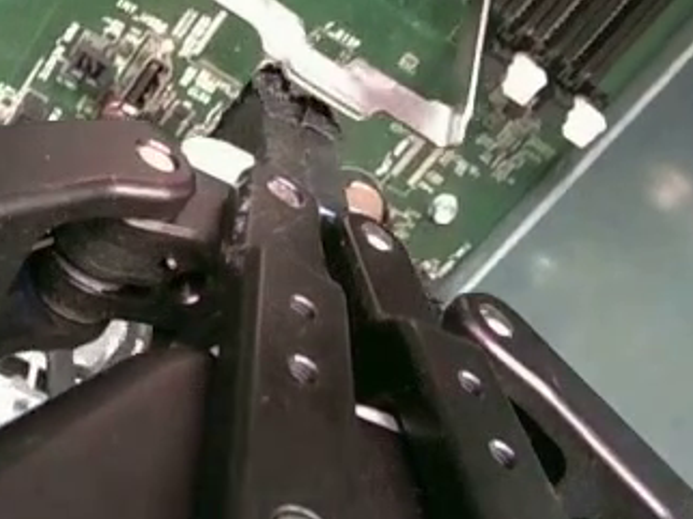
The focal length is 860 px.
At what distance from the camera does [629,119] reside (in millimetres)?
224

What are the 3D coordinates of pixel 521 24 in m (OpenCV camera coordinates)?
(0.041, -0.056, 0.206)

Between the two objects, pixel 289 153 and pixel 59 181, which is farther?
pixel 289 153

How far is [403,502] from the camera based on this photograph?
8.5 cm

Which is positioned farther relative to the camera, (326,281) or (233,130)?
(233,130)

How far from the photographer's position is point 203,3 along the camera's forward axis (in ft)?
0.626

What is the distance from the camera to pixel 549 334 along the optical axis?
21.4cm

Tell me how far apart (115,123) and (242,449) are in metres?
0.058

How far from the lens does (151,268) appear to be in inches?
4.35

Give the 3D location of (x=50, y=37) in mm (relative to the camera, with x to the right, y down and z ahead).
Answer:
(-68, -51, 187)

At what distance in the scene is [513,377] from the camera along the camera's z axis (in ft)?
0.376

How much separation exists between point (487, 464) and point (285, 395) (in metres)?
0.022

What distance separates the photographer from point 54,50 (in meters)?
0.189

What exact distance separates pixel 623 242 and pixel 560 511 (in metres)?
0.133

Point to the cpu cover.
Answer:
(362, 85)

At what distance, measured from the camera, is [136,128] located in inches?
4.46

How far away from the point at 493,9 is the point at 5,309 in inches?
5.68

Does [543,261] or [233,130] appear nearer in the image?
[233,130]
